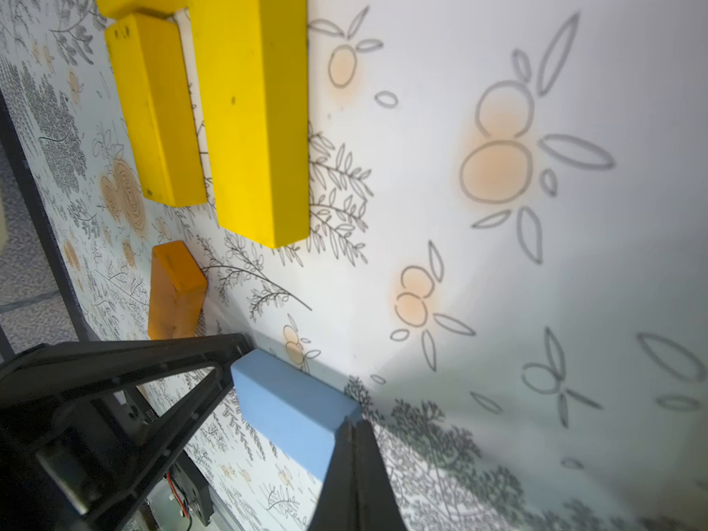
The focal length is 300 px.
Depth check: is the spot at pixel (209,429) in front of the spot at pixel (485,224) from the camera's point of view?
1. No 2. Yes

1.

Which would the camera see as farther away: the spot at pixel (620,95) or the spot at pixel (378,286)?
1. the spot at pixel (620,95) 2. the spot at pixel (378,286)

2.

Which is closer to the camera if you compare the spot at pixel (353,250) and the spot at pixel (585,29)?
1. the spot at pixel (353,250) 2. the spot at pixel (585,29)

2.

